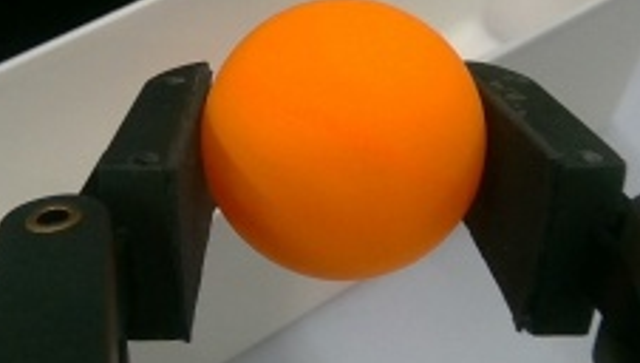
Query: Okay, the point at column 75, row 302 versus the point at column 491, row 344: which one's closer to the camera?
Result: the point at column 75, row 302
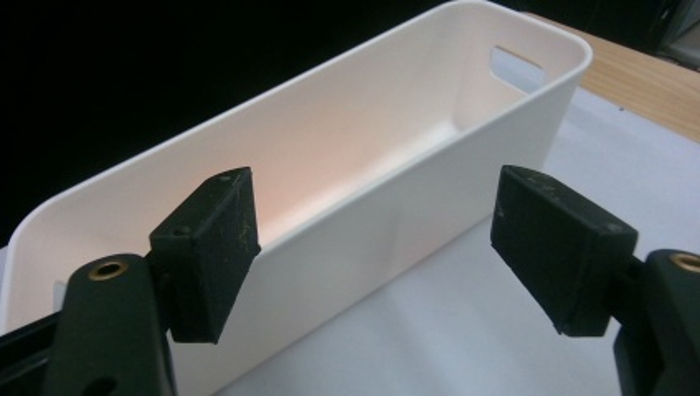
Query: Okay, the point at column 210, row 42 versus the point at column 220, row 144: which one's closer to the camera?
Result: the point at column 220, row 144
